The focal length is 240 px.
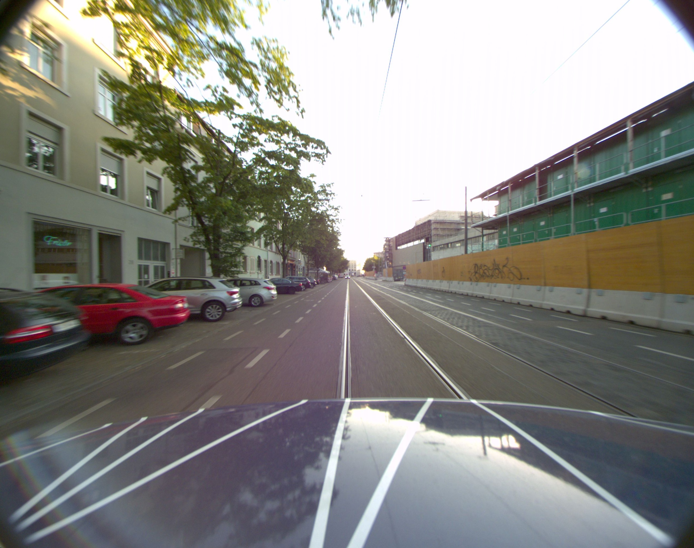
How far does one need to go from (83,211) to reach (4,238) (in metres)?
2.67

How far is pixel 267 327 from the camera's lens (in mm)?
8332

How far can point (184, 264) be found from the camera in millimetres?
17996

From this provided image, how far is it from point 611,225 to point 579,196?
243 centimetres

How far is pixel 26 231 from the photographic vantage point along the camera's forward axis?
8027mm

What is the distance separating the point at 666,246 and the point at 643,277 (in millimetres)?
1031

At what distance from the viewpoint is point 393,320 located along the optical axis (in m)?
8.74

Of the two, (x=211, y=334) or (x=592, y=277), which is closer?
(x=211, y=334)

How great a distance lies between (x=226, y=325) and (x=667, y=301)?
519 inches

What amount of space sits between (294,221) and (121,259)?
11.3 m

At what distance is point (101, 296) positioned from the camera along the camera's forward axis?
603 cm

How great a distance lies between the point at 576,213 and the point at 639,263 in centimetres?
987

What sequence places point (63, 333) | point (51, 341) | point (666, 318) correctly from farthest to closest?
point (666, 318) > point (63, 333) > point (51, 341)

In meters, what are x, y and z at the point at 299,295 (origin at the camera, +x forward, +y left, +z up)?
(20.04, 4.00, -1.58)

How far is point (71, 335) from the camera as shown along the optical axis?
4014 millimetres

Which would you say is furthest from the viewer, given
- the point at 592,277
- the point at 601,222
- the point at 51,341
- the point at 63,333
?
the point at 601,222

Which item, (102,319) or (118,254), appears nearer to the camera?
(102,319)

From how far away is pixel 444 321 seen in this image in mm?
8569

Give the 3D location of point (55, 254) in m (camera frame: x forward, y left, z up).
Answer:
(11.83, 14.23, 1.07)

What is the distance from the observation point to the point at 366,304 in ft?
44.7

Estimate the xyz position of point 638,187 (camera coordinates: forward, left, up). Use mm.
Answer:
(11856, -14121, 4316)

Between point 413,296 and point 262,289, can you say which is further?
point 413,296

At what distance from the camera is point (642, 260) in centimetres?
711
